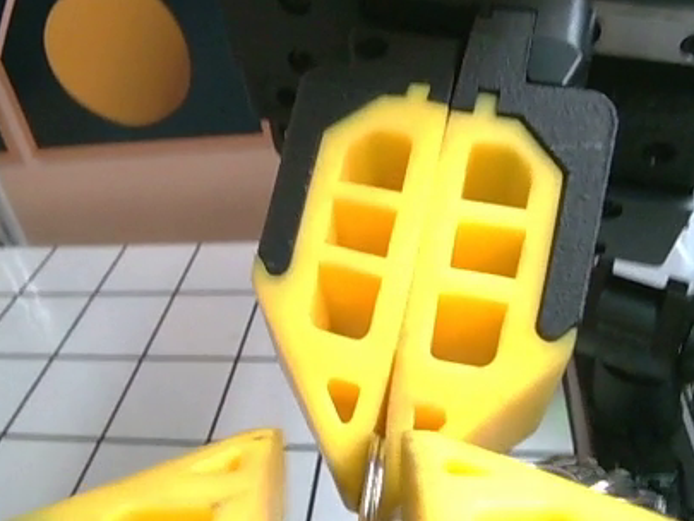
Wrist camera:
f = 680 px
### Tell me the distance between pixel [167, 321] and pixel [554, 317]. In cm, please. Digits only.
66.1

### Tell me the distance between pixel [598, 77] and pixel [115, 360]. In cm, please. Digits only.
62.9

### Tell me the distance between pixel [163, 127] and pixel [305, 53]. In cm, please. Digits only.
72.8

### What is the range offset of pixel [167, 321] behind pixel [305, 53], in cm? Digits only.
58.3

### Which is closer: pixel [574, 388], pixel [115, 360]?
pixel [574, 388]

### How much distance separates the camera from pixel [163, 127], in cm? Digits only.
82.3

